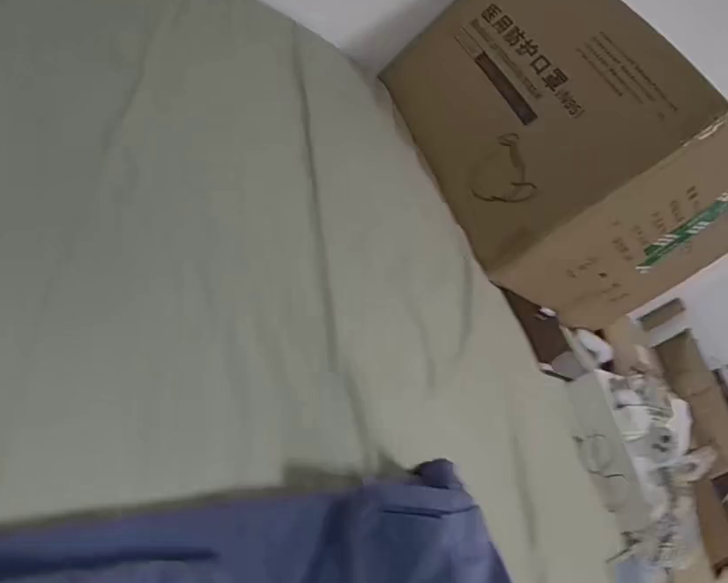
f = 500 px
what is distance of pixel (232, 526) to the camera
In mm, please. Around 251 millimeters.
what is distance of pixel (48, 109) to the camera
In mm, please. Around 334 millimeters.
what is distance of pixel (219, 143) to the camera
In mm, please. Around 472 millimeters.
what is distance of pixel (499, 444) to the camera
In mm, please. Around 545 millimeters.
